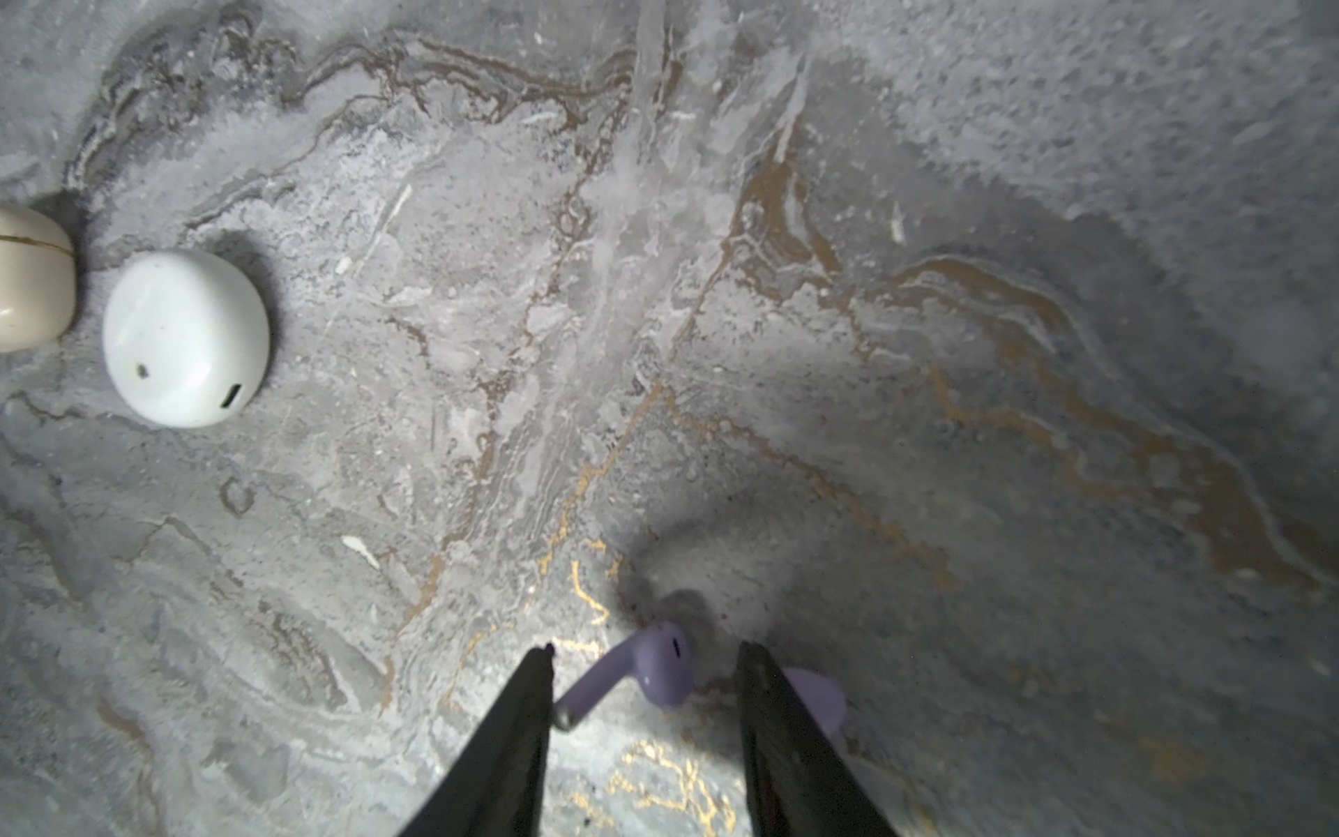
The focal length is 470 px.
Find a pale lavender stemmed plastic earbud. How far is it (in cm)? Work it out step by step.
Pixel: (653, 655)
Edge pixels: (573, 685), (691, 659)
Apparent size = sqrt((691 - 573)**2 + (685 - 659)**2) = 121 px
True size ~ 2.7 cm
Distance = focal length * true size / apparent size = 470 * 2.7 / 121 = 10.5 cm
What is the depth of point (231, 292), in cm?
13.5
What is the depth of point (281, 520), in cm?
14.4
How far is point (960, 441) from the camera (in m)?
0.096
